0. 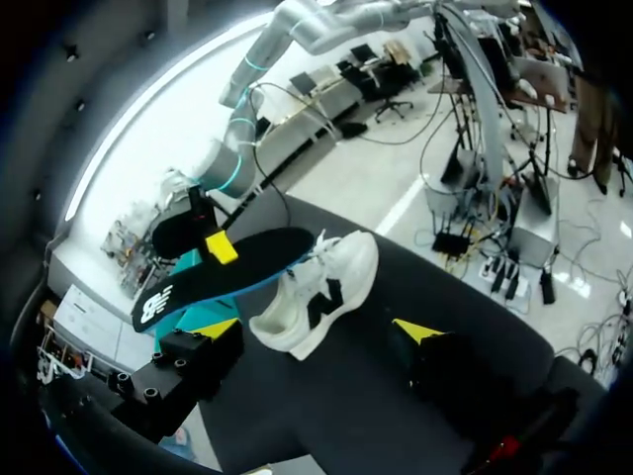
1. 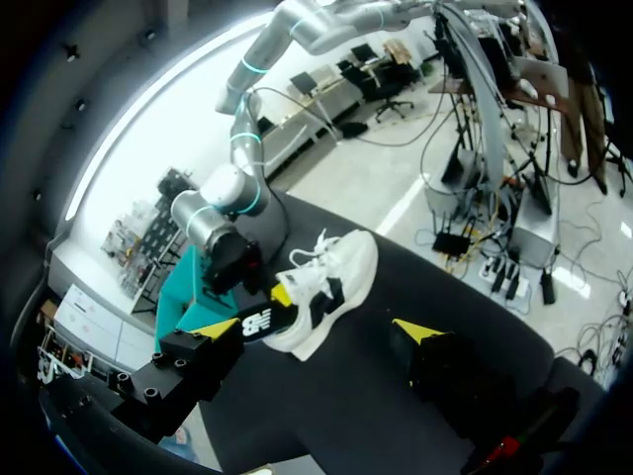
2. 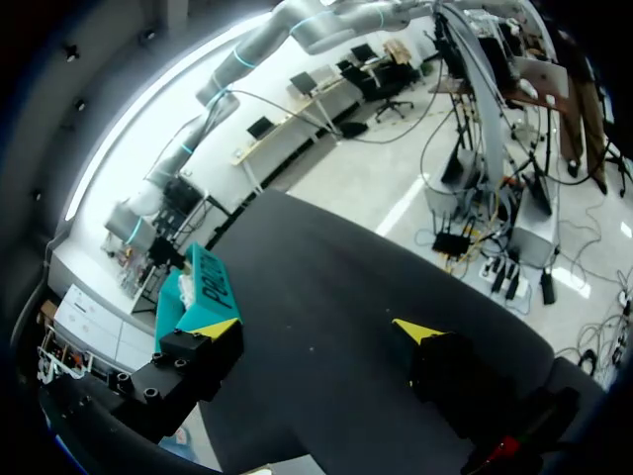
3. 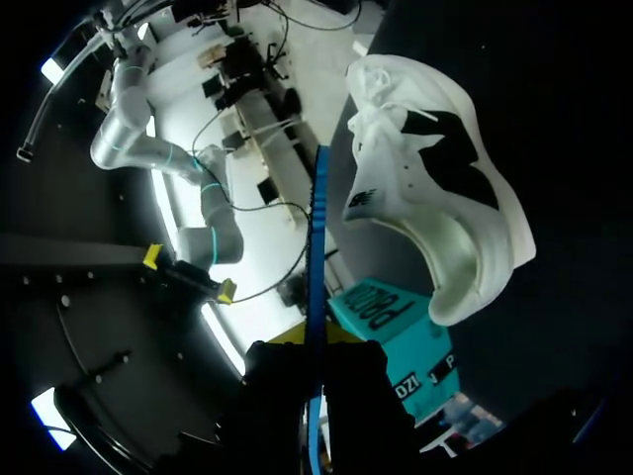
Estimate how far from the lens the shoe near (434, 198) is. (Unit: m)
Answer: The range from the camera to the shoe near (434, 198) is 0.13 metres.
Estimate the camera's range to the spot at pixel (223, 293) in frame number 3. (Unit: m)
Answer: The camera is separated from the spot at pixel (223, 293) in frame number 3 by 0.23 metres.
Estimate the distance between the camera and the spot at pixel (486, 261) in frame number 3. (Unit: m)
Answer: The spot at pixel (486, 261) in frame number 3 appears at a camera distance of 0.12 metres.
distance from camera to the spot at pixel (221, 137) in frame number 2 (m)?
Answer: From where the picture was taken, the spot at pixel (221, 137) in frame number 2 is about 2.50 metres away.
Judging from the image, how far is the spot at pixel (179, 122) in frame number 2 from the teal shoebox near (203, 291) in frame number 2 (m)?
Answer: The direct distance between the spot at pixel (179, 122) in frame number 2 and the teal shoebox near (203, 291) in frame number 2 works out to 2.97 metres.
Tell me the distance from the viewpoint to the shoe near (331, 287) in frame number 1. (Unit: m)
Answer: In camera coordinates, the shoe near (331, 287) in frame number 1 has a depth of 0.35 metres.
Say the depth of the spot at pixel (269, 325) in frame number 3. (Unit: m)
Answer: The distance between the lens and the spot at pixel (269, 325) in frame number 3 is 3.10 metres.
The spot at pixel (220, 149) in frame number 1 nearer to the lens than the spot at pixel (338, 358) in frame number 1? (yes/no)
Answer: no
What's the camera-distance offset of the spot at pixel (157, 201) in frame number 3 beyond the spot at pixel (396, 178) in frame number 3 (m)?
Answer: How much farther the spot at pixel (157, 201) in frame number 3 is than the spot at pixel (396, 178) in frame number 3 from the camera: 2.39 metres.
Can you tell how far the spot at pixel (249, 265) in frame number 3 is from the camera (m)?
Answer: Relative to the camera, the spot at pixel (249, 265) in frame number 3 sits at a depth of 3.09 metres.
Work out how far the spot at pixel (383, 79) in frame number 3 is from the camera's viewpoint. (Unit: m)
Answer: The spot at pixel (383, 79) in frame number 3 lies at roughly 0.13 metres from the camera.
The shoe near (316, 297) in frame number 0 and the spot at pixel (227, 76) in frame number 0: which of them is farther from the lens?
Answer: Between the spot at pixel (227, 76) in frame number 0 and the shoe near (316, 297) in frame number 0, the one that lies farther from the camera is the spot at pixel (227, 76) in frame number 0.
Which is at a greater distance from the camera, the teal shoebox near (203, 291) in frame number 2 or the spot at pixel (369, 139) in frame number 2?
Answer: Of the pair the teal shoebox near (203, 291) in frame number 2 and the spot at pixel (369, 139) in frame number 2, the one farther out is the spot at pixel (369, 139) in frame number 2.
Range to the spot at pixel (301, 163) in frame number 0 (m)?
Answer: From where the picture was taken, the spot at pixel (301, 163) in frame number 0 is about 3.12 metres away.
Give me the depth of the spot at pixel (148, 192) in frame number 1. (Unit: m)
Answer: Along the camera's viewing axis, the spot at pixel (148, 192) in frame number 1 is 2.22 metres out.
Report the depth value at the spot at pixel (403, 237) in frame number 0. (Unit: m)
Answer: Looking through the camera, the spot at pixel (403, 237) in frame number 0 is about 1.30 metres away.
